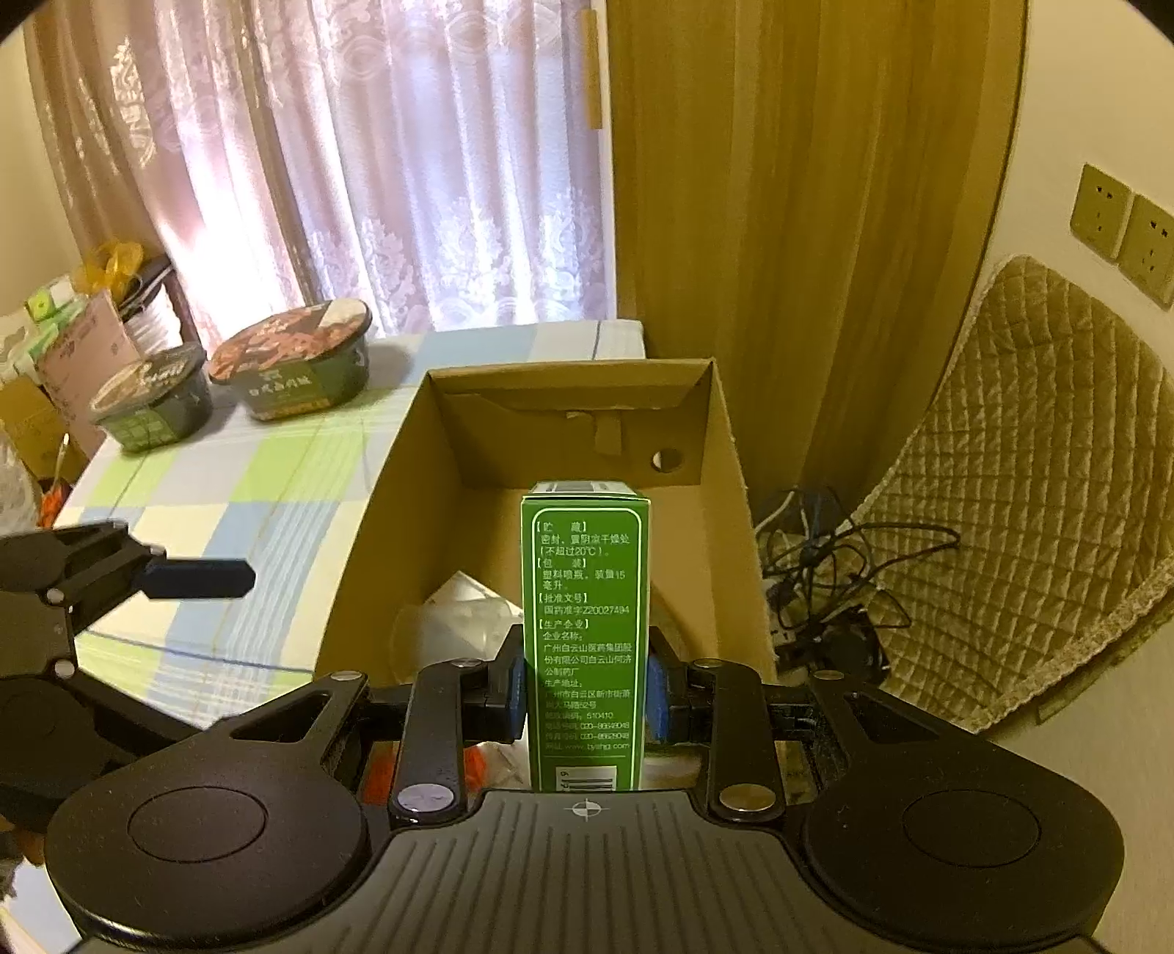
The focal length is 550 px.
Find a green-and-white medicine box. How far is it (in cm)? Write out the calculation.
Position in the image: (585, 639)
Edge pixels: (524, 637), (649, 637)
Span in the image = 649 - 524 = 125 px
True span ~ 2.7 cm
Depth = focal length * true span / span in the image = 550 * 2.7 / 125 = 11.9 cm
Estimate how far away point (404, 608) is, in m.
0.337
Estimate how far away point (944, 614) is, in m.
0.588
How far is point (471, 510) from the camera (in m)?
0.463
